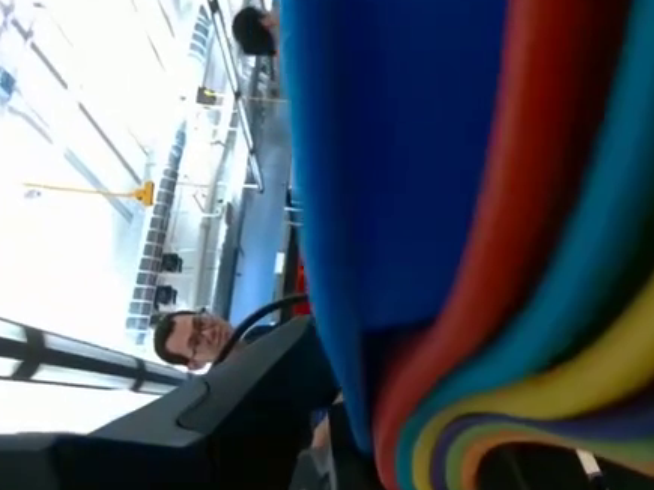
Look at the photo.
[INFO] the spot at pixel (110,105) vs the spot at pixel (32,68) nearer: spot at pixel (32,68)
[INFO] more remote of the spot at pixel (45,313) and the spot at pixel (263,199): spot at pixel (263,199)
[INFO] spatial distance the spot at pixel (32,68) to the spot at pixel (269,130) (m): 2.52
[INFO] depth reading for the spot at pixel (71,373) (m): 2.44
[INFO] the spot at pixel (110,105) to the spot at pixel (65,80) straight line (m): 0.59
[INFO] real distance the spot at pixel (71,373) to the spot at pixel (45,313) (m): 1.38
